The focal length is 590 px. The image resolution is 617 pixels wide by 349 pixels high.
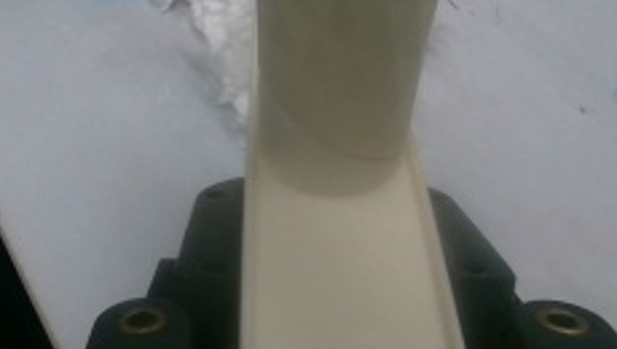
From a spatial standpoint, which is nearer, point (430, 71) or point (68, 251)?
point (68, 251)

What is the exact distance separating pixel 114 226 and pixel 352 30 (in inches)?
5.13

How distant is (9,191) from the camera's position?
0.624 ft

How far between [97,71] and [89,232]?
74 mm

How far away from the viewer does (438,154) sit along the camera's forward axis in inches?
8.40

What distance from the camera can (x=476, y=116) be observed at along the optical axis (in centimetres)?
22.6

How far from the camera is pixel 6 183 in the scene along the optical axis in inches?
7.57

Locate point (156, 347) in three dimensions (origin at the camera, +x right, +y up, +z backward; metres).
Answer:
(-0.017, -0.020, -0.065)

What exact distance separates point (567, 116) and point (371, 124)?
0.164 m

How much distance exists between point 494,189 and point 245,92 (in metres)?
0.098

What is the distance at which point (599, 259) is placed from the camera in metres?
0.192

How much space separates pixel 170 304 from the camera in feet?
0.240

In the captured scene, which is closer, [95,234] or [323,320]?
[323,320]

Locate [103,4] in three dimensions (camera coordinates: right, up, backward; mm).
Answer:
(-89, 73, -251)

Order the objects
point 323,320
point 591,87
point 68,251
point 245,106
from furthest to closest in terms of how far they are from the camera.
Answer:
1. point 591,87
2. point 245,106
3. point 68,251
4. point 323,320

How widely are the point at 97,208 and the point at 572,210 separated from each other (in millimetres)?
160

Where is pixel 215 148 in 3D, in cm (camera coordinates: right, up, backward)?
(-3.3, 0.9, -20.8)

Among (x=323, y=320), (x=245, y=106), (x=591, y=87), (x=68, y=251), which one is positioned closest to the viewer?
(x=323, y=320)

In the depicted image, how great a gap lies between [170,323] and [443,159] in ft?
0.518

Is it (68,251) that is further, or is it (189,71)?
(189,71)

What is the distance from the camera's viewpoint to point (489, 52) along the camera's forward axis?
0.818 ft

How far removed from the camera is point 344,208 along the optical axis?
0.091 metres

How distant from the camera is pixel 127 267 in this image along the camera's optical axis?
0.580ft
